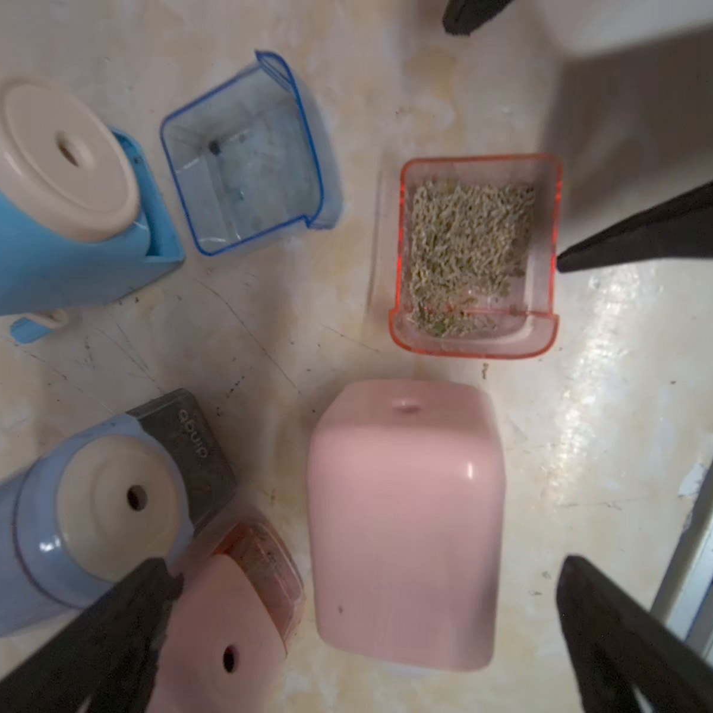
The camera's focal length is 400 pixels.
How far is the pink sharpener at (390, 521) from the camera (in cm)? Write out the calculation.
Physical span: about 5.2 cm
Edges: (308, 516), (501, 529)
Span in the image = sqrt((501 - 308)^2 + (529 - 516)^2) = 193 px
Distance from the camera = focal length * physical span / span in the image = 400 * 5.2 / 193 = 10.8 cm
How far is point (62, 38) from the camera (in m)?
0.182
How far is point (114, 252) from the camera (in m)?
0.141
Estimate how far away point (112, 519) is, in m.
0.127
